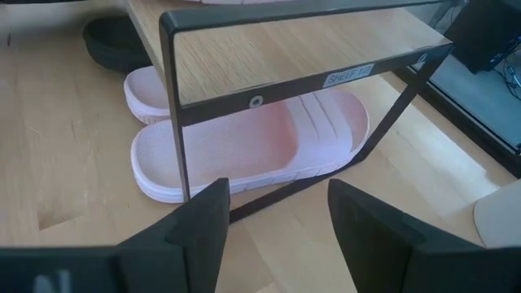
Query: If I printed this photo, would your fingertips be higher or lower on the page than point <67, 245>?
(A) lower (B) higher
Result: B
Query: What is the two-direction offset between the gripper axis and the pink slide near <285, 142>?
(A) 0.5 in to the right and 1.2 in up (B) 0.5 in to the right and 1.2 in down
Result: B
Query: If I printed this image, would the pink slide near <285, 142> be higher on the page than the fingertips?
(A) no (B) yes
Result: B
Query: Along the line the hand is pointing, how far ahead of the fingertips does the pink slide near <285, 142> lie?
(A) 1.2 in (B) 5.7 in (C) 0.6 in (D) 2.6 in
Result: B
